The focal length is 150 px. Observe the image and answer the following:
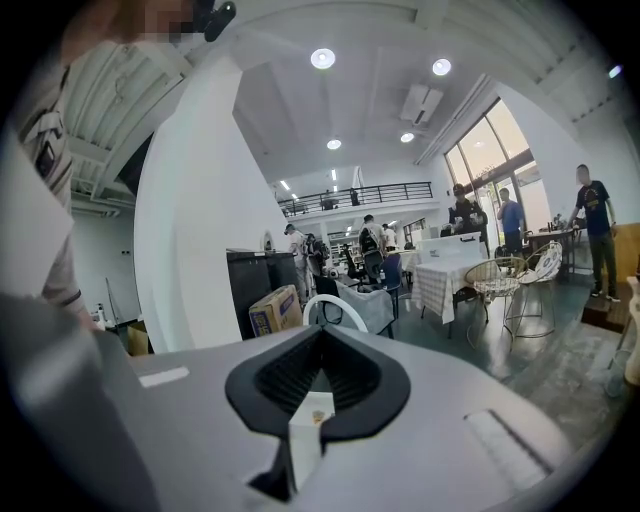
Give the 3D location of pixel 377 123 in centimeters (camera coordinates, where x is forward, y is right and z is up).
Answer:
(434.3, 196.1, 470.5)

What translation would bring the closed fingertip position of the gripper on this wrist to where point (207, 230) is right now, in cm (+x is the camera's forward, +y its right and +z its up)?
(38.7, -43.7, 13.8)

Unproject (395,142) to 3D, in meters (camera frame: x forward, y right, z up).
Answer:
(5.102, 2.975, 4.564)

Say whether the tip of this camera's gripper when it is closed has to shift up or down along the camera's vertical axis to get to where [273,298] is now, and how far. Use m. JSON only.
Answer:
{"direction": "down", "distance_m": 0.252}

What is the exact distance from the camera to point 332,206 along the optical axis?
20.820ft

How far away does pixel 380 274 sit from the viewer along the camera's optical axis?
186.5cm

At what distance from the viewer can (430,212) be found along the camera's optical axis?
5.909 m

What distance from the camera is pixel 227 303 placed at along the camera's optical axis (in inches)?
21.54

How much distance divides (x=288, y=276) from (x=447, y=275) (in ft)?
5.431

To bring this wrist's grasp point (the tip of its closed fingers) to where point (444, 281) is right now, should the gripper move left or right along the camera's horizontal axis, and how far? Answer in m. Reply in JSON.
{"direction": "right", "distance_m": 1.040}

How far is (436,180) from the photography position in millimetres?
5128

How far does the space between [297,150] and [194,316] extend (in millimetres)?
6836

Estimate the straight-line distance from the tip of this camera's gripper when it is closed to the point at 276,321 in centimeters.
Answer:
84.2

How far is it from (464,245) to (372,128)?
583.9 cm

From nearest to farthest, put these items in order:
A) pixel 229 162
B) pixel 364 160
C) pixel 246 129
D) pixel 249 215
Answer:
pixel 229 162, pixel 249 215, pixel 246 129, pixel 364 160

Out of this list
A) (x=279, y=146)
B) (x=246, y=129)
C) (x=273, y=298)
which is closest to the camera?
(x=273, y=298)

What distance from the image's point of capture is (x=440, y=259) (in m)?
1.279

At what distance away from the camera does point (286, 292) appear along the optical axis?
115.1cm

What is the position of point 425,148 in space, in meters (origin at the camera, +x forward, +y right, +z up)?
(4.815, 4.211, 4.310)

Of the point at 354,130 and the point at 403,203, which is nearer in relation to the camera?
the point at 354,130

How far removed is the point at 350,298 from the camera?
93.9 cm

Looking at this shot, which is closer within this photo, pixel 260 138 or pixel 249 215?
pixel 249 215

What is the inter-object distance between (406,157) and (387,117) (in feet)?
7.424

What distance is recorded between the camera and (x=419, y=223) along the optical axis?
678.0 cm

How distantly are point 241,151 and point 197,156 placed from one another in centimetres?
255.4

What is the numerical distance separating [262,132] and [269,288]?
19.536 ft

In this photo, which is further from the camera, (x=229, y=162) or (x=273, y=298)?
(x=229, y=162)
